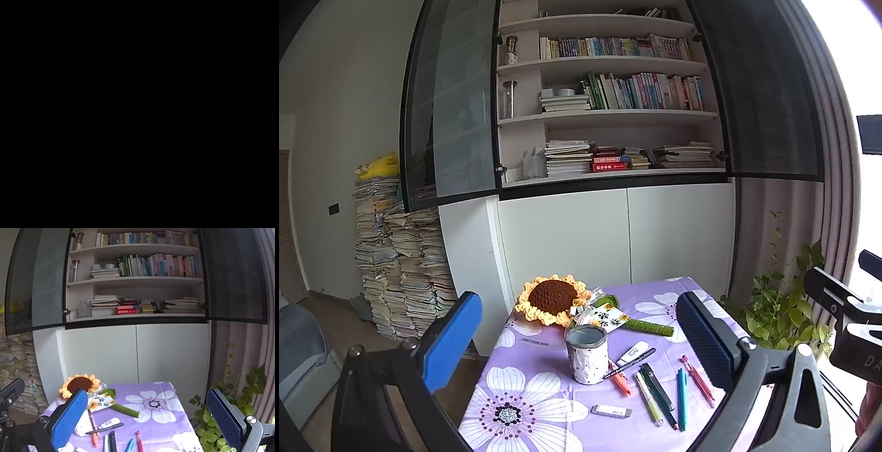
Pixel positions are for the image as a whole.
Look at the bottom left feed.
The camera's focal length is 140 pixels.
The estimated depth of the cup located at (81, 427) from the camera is 34.7 centimeters.
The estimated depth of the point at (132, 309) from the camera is 91.5 centimeters.
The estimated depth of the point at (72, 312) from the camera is 96.7 centimeters.
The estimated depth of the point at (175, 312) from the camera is 102.0 centimeters.
